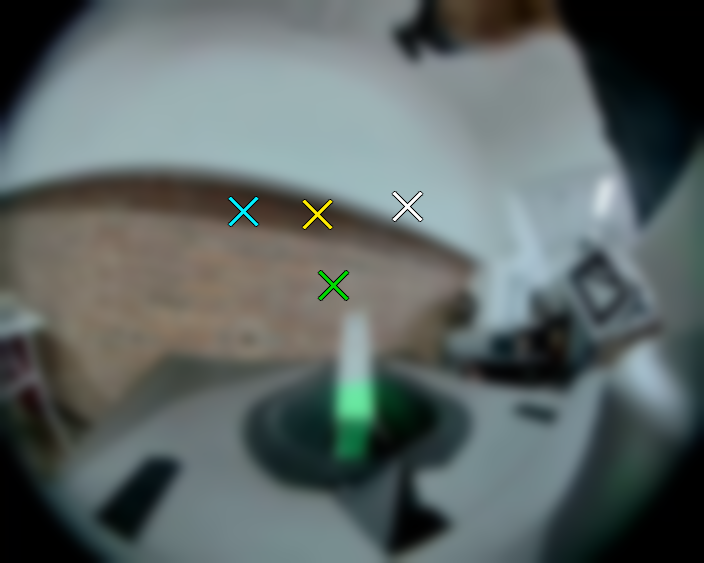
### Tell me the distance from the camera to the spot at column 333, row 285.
0.727 m

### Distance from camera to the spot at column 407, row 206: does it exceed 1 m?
No

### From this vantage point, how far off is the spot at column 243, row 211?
0.549 m

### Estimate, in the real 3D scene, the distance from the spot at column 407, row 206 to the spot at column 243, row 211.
0.710 m

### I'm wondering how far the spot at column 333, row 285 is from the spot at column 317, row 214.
0.317 m

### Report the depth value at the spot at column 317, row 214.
0.682 m

